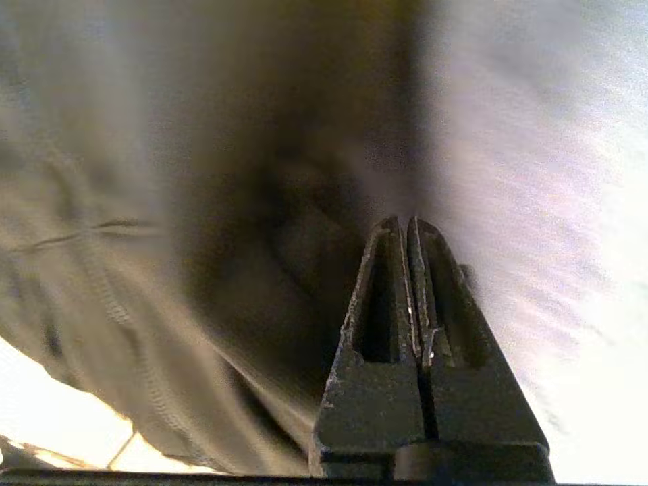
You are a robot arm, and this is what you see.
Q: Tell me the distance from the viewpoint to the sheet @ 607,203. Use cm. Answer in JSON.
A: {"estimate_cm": 10.9}
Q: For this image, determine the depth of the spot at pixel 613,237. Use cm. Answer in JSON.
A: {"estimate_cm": 11.2}
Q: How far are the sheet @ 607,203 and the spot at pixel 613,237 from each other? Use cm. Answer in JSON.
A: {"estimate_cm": 1.0}
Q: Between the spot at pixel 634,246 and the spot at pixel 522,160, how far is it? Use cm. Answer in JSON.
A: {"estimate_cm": 3.8}
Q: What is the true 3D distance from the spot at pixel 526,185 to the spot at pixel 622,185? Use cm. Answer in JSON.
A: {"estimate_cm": 2.4}
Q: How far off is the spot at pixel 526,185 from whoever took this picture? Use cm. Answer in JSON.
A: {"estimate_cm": 11.9}
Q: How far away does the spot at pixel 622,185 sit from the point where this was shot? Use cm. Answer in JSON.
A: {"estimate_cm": 10.6}
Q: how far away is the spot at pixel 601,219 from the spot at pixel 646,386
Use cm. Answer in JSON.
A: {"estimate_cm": 5.9}
